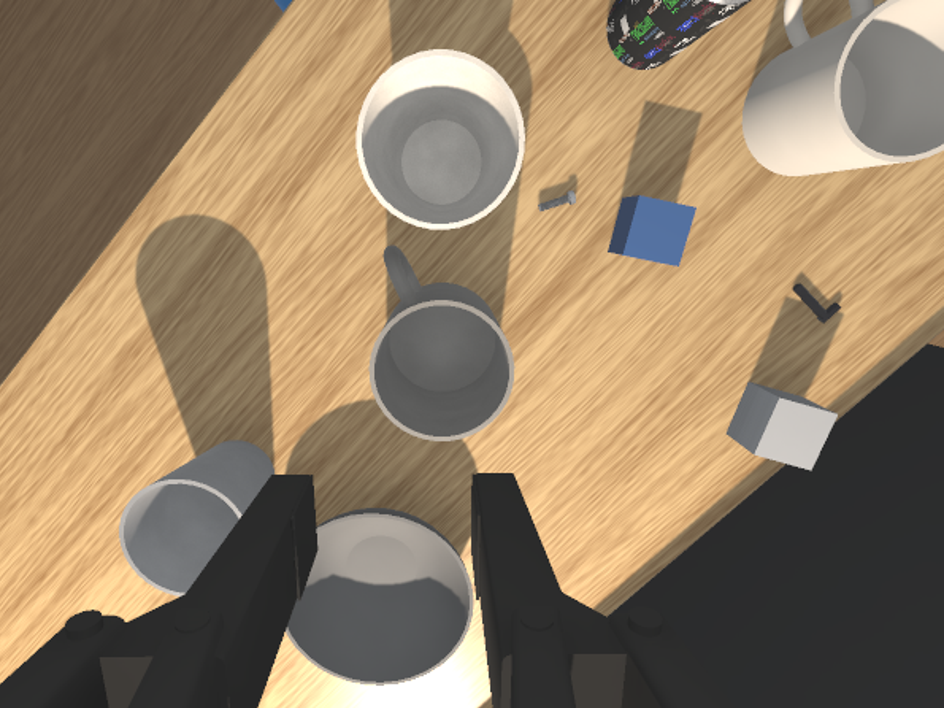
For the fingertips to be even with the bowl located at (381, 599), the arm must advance 12.5 inches.
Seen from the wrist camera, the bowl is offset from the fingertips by 1.4 inches to the left.
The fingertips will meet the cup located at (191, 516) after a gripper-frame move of 7.0 inches to the left, 6.2 inches down and 11.3 inches forward.
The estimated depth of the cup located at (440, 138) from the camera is 16.4 inches.
